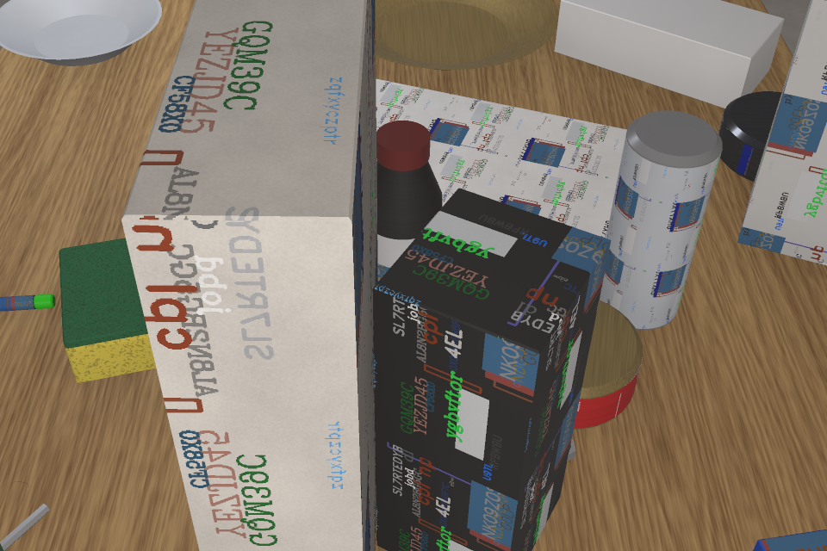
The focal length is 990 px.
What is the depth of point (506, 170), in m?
0.715
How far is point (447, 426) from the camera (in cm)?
41.6
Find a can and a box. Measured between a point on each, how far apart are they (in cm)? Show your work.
Can: at (658, 213), depth ≈ 55.9 cm
Box: at (480, 375), depth ≈ 38.6 cm
Gap across the image ≈ 13.4 cm
Depth gap = 55.9 - 38.6 = 17.3 cm
Distance = √(gap across the image² + depth gap²) = √(13.4² + 17.3²) = 21.9 cm
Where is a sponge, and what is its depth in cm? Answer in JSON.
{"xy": [102, 312], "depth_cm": 57.9}
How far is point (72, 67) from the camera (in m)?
0.847
